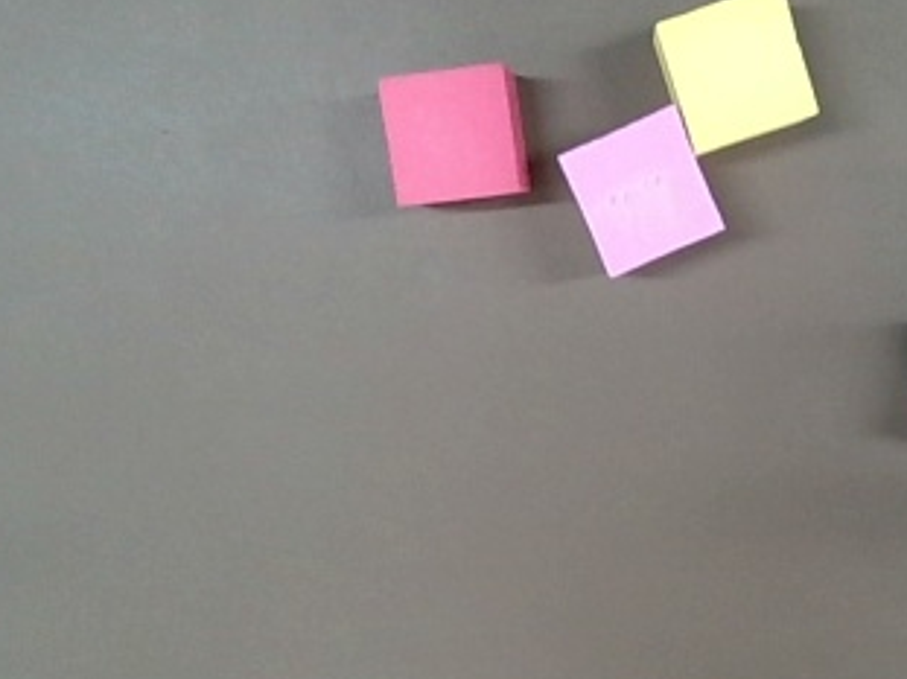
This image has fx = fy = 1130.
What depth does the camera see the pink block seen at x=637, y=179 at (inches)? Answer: Depth: 21.0 in.
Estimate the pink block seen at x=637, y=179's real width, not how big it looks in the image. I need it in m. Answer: I'd estimate 0.056 m.
